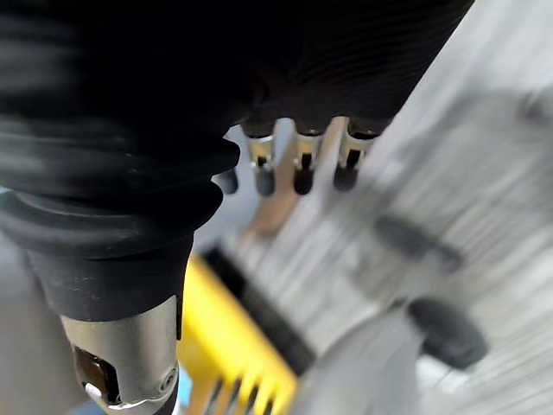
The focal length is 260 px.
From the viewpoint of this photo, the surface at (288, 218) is 30.2 in away.
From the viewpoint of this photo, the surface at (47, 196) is 2.2 in away.
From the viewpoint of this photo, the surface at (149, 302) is 3.1 in away.
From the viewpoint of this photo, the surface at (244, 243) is 35.0 in away.
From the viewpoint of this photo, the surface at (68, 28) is 1.4 in away.
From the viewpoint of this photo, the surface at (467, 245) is 20.5 in away.
